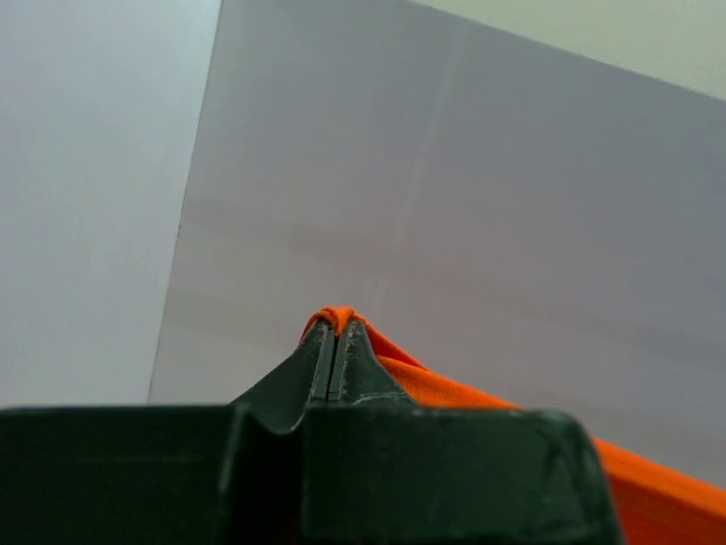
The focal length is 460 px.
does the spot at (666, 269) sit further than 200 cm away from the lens no
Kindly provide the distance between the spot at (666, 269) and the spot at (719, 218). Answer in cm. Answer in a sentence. Taking depth into account, the spot at (666, 269) and the spot at (719, 218) are 12.1 cm apart.
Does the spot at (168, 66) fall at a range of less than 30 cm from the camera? no
